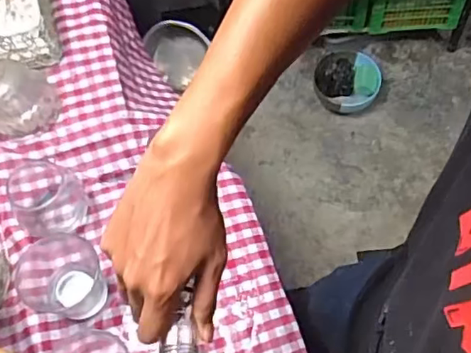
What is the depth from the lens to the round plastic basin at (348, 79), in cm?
177.2
